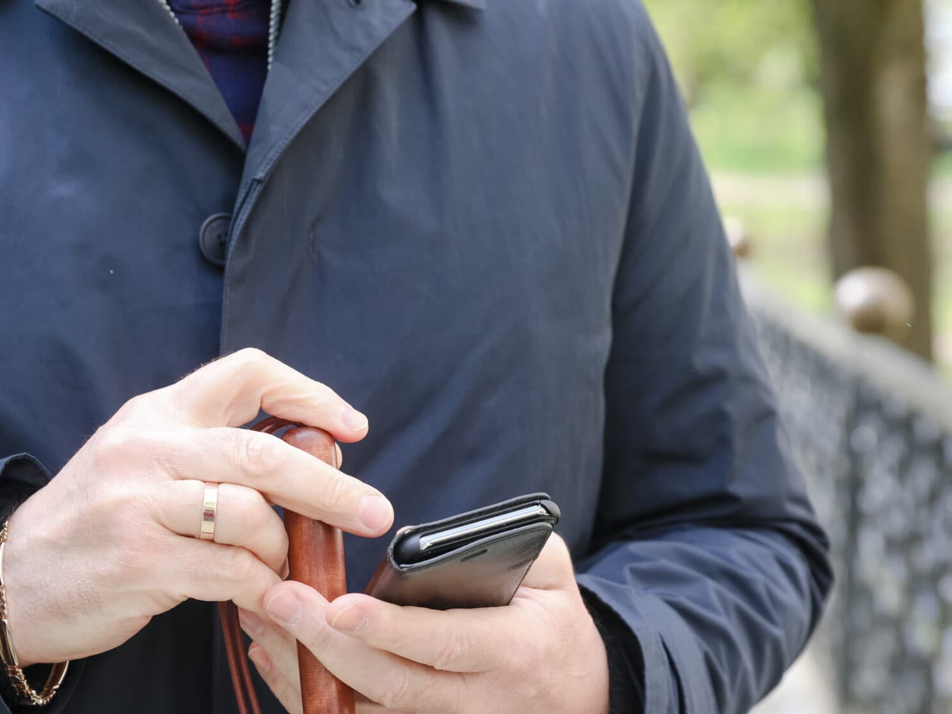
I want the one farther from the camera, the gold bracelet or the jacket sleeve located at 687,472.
I'd go with the jacket sleeve.
